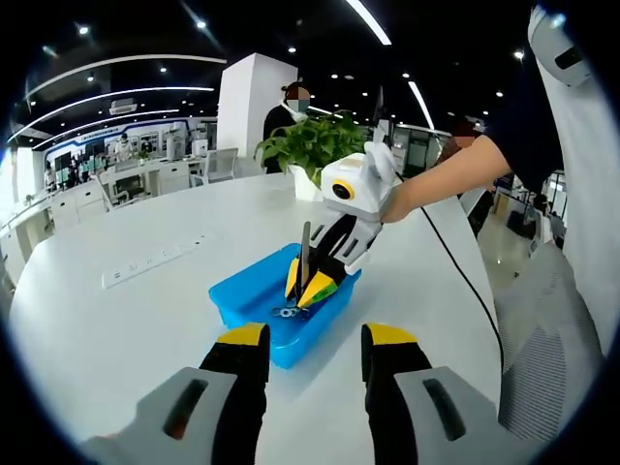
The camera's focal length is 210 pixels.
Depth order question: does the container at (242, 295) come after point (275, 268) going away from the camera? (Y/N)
N.
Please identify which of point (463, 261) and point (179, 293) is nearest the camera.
Point (179, 293).
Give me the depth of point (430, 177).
248 millimeters.
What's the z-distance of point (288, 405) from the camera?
140 millimeters.
